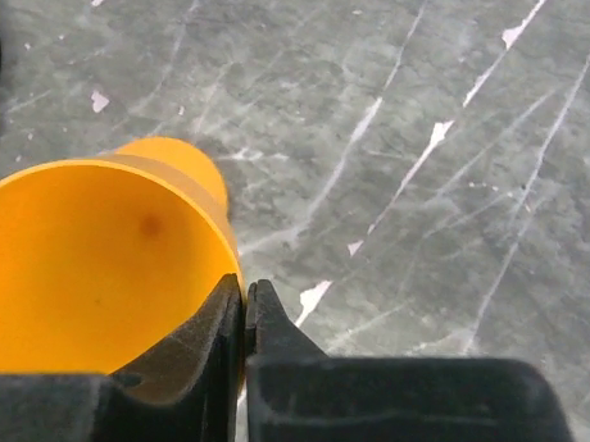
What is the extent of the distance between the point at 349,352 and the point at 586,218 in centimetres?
15.3

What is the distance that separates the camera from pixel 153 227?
7.48 inches

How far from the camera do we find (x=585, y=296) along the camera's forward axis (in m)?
0.283

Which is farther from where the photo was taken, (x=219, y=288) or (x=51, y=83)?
(x=51, y=83)

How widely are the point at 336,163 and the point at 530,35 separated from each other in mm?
137

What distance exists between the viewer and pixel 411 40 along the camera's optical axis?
30.6 centimetres

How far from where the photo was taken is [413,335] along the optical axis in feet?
0.929

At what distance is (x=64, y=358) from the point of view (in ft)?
0.535

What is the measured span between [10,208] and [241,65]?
194 millimetres

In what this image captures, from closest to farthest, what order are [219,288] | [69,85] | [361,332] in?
[219,288] → [361,332] → [69,85]

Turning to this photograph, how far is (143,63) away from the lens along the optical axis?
0.310 metres

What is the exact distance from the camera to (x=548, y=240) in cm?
28.8

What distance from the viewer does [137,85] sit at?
308 millimetres

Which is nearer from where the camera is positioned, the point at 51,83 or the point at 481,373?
the point at 481,373

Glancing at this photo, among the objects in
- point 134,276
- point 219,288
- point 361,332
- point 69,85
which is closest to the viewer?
point 219,288

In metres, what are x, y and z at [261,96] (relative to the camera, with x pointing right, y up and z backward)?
(-0.021, 0.075, -0.305)

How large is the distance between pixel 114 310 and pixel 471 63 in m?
0.244

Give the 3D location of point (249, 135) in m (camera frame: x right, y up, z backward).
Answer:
(-0.027, 0.051, -0.302)

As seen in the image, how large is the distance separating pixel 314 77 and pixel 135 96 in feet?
0.364

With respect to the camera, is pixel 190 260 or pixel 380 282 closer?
pixel 190 260

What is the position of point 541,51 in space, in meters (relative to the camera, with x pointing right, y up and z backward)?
(0.144, 0.099, -0.303)

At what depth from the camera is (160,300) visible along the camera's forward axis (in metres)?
0.189

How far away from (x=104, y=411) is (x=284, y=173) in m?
0.269
